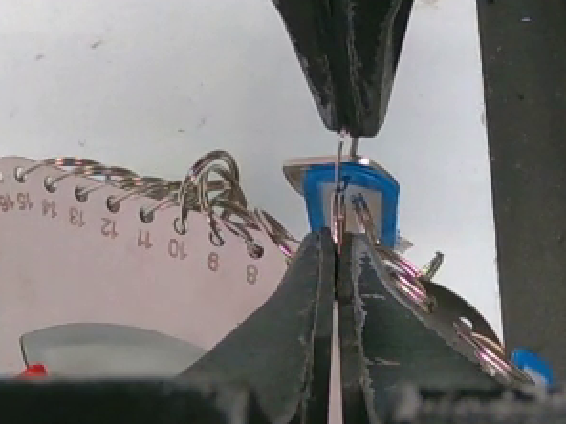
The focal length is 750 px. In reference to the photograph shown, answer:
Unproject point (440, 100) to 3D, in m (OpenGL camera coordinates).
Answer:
(0.052, 0.037, -0.241)

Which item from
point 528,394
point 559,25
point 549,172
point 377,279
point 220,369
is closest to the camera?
point 528,394

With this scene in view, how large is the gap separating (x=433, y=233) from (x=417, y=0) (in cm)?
8.8

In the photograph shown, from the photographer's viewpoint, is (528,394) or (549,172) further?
(549,172)

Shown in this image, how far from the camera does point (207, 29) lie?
265 mm

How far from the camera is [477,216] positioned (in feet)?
0.733

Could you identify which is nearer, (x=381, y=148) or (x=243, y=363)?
(x=243, y=363)

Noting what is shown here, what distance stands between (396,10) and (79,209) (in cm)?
11.0

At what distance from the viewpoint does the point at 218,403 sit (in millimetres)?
37

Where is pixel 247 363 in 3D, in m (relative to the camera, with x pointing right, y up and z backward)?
(-0.004, -0.017, -0.086)

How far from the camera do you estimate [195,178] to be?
186 millimetres

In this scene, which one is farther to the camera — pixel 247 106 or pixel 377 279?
pixel 247 106

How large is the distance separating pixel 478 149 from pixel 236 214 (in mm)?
92

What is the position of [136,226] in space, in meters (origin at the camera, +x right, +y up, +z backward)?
(-0.036, -0.003, -0.190)

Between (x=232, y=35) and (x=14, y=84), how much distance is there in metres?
0.078

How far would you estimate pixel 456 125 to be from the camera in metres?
0.236

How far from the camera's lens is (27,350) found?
0.218 metres

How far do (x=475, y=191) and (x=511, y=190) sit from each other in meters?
0.015

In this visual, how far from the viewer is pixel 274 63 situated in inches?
10.05

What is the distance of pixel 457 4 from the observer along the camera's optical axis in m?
0.255

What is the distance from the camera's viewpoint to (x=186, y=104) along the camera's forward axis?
0.254 m

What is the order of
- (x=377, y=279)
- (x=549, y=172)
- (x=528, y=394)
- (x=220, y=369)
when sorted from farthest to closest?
(x=549, y=172) → (x=377, y=279) → (x=220, y=369) → (x=528, y=394)

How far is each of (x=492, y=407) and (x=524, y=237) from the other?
20.4 cm
